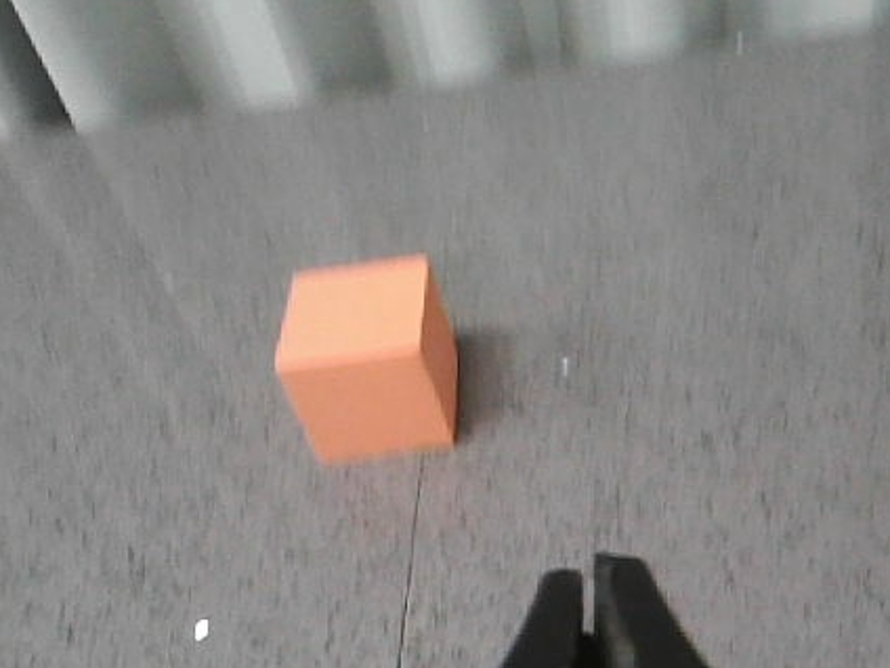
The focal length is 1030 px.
[request] How far should you strafe to line up with the orange block in cm?
[reply] I'd say 9.0 cm left.
[request] If the gripper moves 46 cm in the direction it points, is it still short of the orange block, or not?
[reply] No
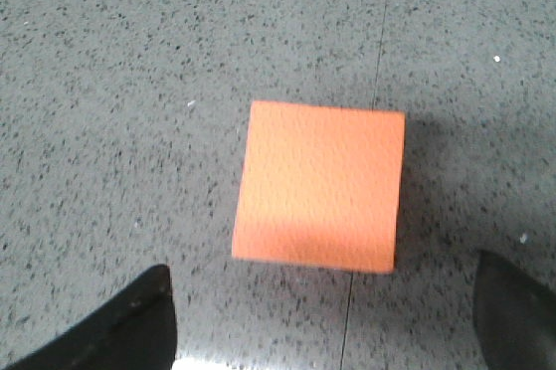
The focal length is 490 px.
[request] If the gripper moves 10 cm in the direction it points, is it still short of the orange block, or not?
[reply] No
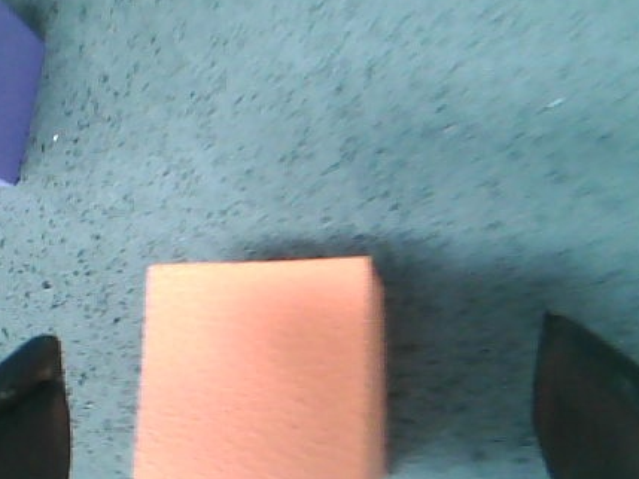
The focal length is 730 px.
[request] If the gripper moves 4 cm in the direction it points, is it still short of the orange block, or not?
[reply] Yes
